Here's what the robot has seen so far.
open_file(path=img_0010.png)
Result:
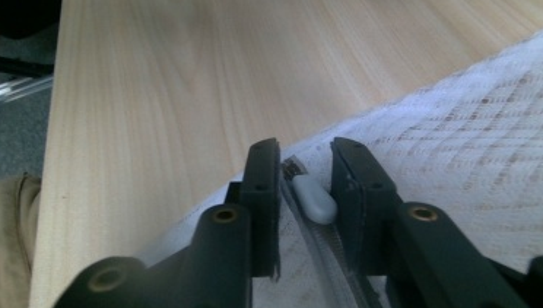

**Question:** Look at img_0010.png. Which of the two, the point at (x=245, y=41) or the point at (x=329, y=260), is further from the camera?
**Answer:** The point at (x=245, y=41).

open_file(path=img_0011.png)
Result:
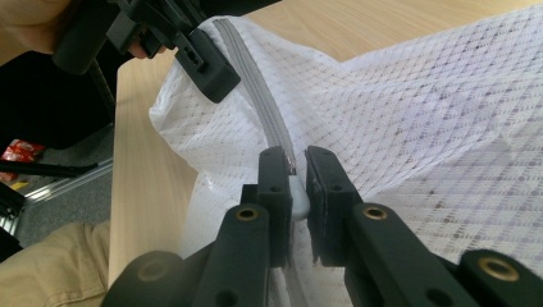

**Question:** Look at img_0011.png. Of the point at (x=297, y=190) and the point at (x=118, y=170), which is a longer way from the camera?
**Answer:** The point at (x=118, y=170).

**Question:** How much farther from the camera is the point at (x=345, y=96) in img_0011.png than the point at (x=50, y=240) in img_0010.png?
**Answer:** 88 mm.

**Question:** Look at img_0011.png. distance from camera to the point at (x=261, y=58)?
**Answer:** 163 mm.

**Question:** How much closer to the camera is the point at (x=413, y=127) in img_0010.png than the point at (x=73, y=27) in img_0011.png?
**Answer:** 72 mm.

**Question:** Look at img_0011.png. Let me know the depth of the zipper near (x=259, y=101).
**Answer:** 144 mm.

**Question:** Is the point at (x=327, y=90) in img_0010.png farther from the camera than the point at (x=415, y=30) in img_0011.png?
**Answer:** No.

